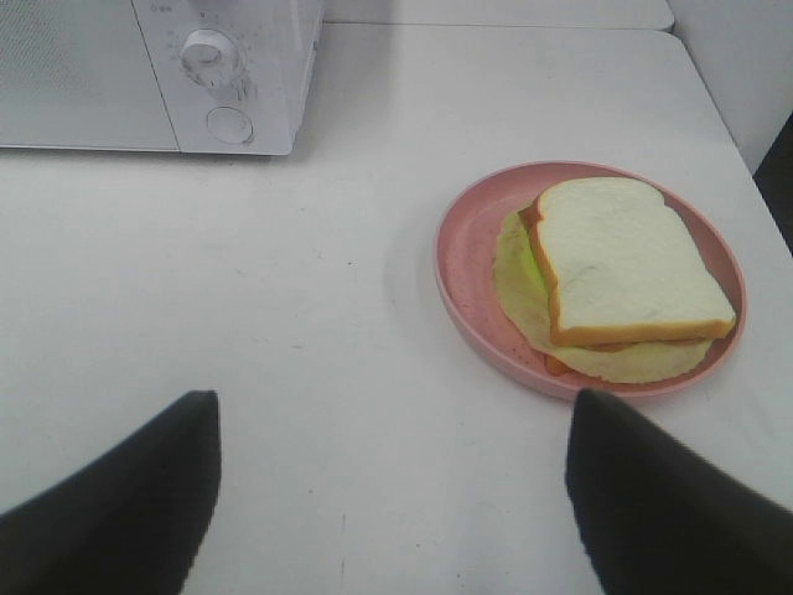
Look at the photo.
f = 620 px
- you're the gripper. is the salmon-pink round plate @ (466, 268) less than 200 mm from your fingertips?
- nope
